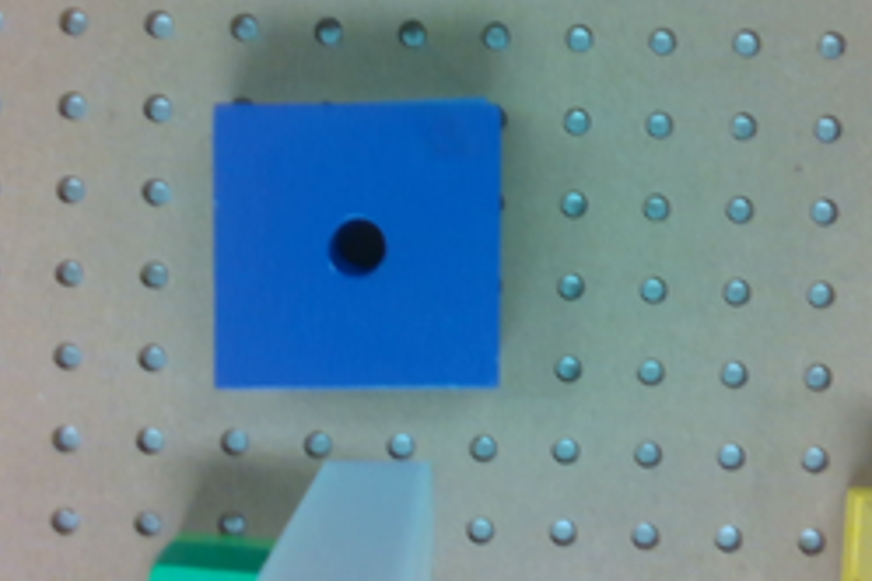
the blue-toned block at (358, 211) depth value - 29.9cm.
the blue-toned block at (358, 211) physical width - 7.9cm.
